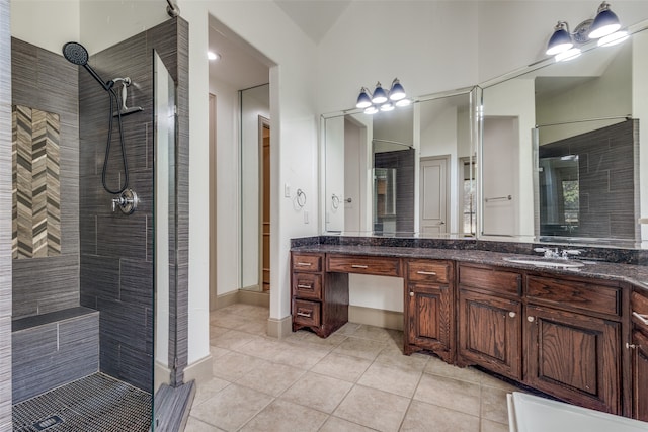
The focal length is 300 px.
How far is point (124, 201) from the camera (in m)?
1.812
